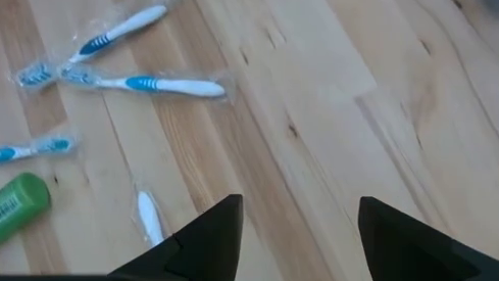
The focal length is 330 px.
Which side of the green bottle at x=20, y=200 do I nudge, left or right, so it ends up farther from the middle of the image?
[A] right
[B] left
[A] right
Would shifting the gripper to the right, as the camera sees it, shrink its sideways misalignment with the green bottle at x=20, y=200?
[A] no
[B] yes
[A] no
